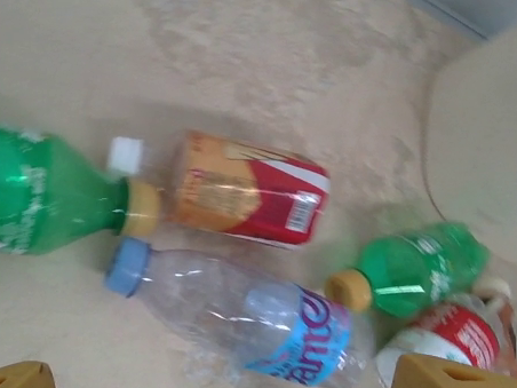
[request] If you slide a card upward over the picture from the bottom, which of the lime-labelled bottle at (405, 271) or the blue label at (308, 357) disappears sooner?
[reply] The blue label
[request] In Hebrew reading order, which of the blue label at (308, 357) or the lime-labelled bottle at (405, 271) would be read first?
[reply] The lime-labelled bottle
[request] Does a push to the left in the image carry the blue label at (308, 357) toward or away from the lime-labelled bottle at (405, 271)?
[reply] Away from
